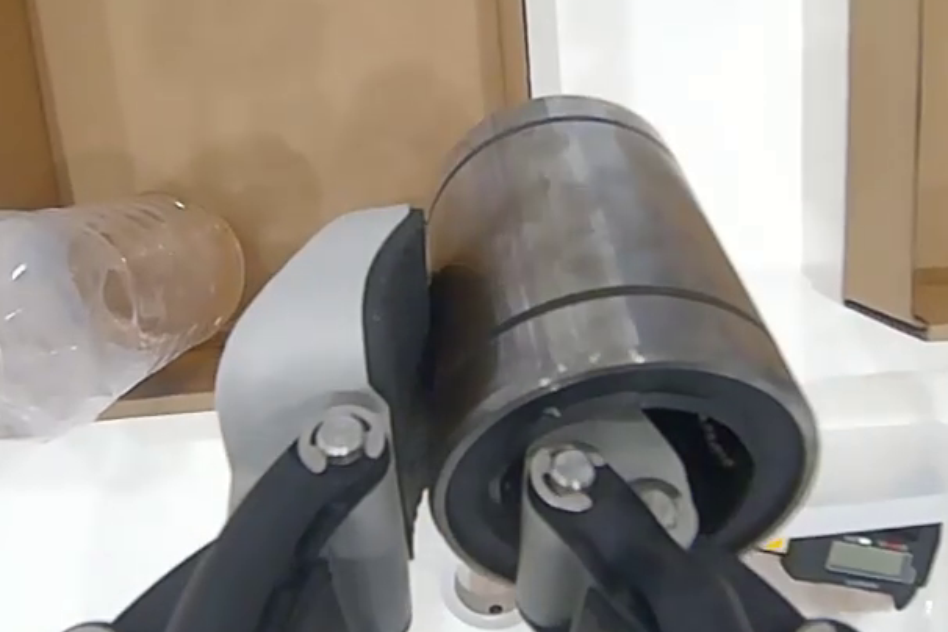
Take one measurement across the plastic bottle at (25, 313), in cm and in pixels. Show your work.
Actual size ≈ 6.5 cm
Edge pixels: (14, 211), (40, 437)
Size in pixels = √((40 − 14)² + (437 − 211)²) = 227 px
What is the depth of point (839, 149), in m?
0.33
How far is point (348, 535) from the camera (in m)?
0.09
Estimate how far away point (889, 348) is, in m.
0.35
